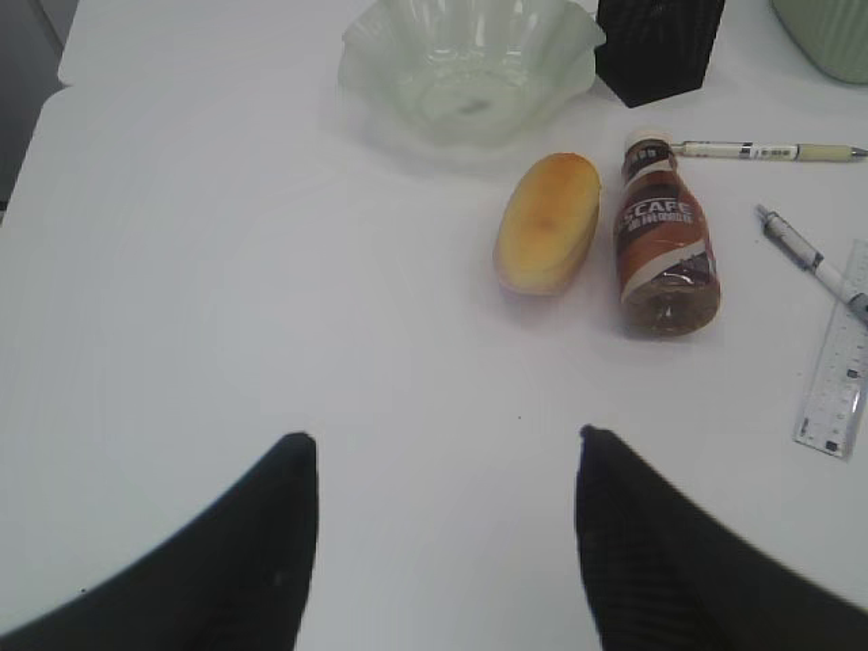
The bread is at a depth of 40.5 centimetres.
The estimated width of the bread is 5.9 centimetres.
